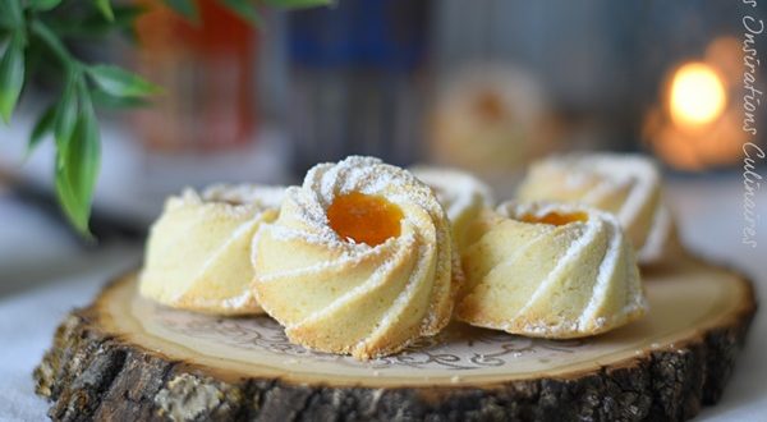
teleop here, will the swirled butter cookie at x=357, y=261 fit between the pads at 2.3 cm open?
Answer:
no
Any idea how wide the green plant leaf at x=79, y=169 is? Answer in cm.
Answer:
1.0
What is the direct line distance between the green plant leaf at x=79, y=169 and the orange jam center at x=364, y=218? Answer in cm.
Answer:
7.5
Before I go further, how long is the orange jam center at x=364, y=218? Answer in cm.
Answer:
1.7
The orange jam center at x=364, y=218 — depth? Answer in cm.
Answer:
38.0
